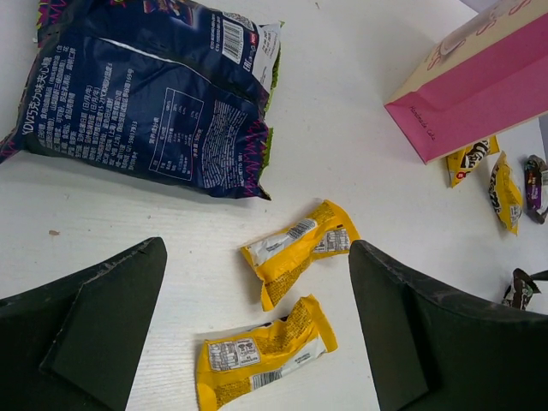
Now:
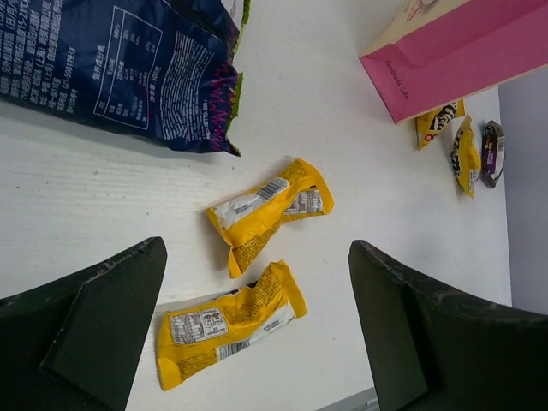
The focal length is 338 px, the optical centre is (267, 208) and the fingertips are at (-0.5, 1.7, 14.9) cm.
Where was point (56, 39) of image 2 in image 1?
[123, 116]
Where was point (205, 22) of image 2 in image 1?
[238, 90]
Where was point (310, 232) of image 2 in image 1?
[339, 269]
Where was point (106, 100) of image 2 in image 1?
[159, 159]
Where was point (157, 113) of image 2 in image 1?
[199, 166]
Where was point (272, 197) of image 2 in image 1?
[301, 236]
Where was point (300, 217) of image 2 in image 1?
[330, 254]
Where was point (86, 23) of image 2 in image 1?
[146, 102]
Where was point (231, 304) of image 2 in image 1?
[264, 335]
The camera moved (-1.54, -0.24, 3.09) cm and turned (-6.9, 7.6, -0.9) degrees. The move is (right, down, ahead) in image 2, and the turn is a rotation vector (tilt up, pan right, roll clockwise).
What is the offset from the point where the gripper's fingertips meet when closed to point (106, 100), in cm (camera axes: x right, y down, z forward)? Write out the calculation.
In image 1: (159, 159)
Lens distortion: small, but there's too little parallax to triangulate reliably
Depth by eye ≈ 20.5 cm
Right of the camera = (x - centre x) * depth / focal length = (106 - 267) * 20.5 / 338 = -9.8 cm
Down from the camera = (y - centre y) * depth / focal length = (100 - 208) * 20.5 / 338 = -6.6 cm
From the fingertips = (right, down, depth) - fingertips = (-9.8, -6.6, 20.5) - (-0.5, 1.7, 14.9) = (-9.3, -8.3, 5.6) cm
If I closed now, would that point be between the fingertips? no
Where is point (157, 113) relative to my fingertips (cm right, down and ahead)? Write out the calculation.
In image 1: (199, 166)
Lens distortion: small
With the camera's turn undone = (199, 166) rotated by (6.9, -7.6, 0.9) degrees = (150, 120)
Shift in x = 150 - 157 = -7 px, too small to triangulate
Depth by eye ≈ 23.5 cm
Right of the camera = (x - centre x) * depth / focal length = (157 - 267) * 23.5 / 338 = -7.6 cm
Down from the camera = (y - centre y) * depth / focal length = (113 - 208) * 23.5 / 338 = -6.6 cm
From the fingertips = (right, down, depth) - fingertips = (-7.6, -6.6, 23.5) - (-0.5, 1.7, 14.9) = (-7.1, -8.3, 8.6) cm
If I closed now, would that point be between the fingertips? no
